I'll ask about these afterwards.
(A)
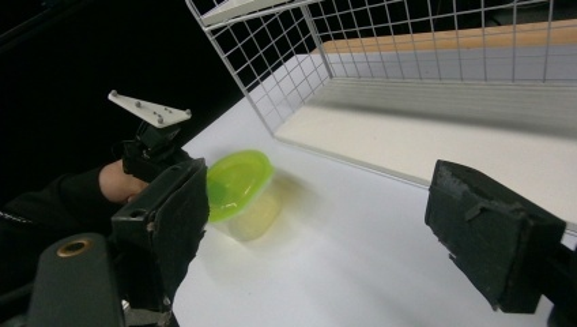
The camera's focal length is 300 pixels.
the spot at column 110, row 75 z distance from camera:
40.2 inches
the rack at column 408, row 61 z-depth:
18.1 inches
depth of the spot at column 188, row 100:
46.6 inches
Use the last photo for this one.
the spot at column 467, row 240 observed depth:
3.1 inches
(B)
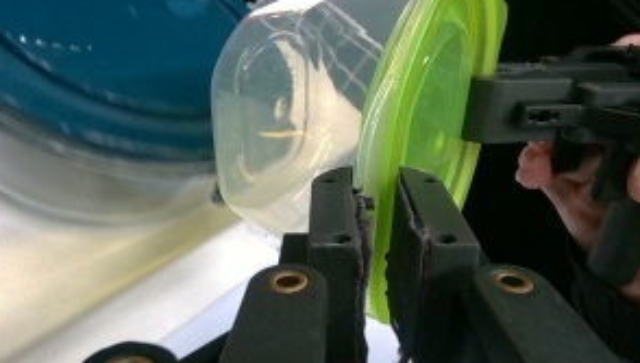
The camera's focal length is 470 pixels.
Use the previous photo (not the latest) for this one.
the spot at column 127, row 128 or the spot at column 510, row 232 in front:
The spot at column 510, row 232
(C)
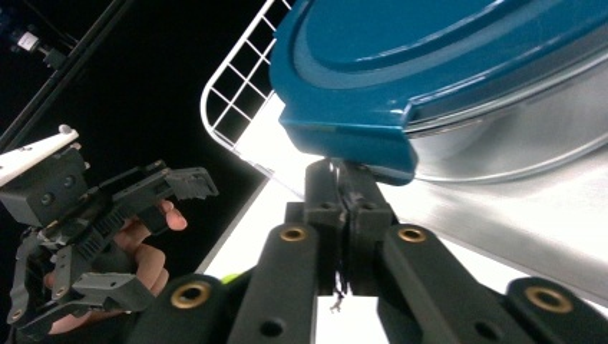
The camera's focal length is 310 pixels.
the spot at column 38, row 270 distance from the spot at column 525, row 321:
10.2 inches
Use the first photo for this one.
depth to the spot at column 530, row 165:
9.3 inches
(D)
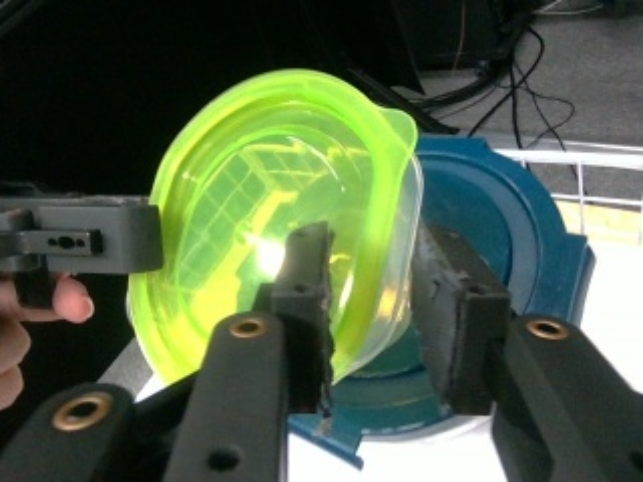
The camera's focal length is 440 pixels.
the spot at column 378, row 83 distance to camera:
59.2 inches
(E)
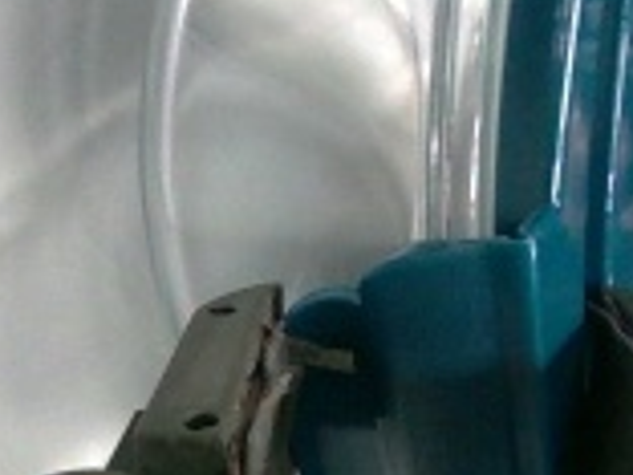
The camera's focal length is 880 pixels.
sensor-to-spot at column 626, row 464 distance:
3.4 inches
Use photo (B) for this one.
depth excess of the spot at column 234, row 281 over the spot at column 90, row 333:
3.8 inches
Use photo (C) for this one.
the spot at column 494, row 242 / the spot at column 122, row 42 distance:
40.9 inches
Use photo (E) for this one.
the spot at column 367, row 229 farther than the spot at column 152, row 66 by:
1.6 inches
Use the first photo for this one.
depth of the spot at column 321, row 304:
9.6 inches
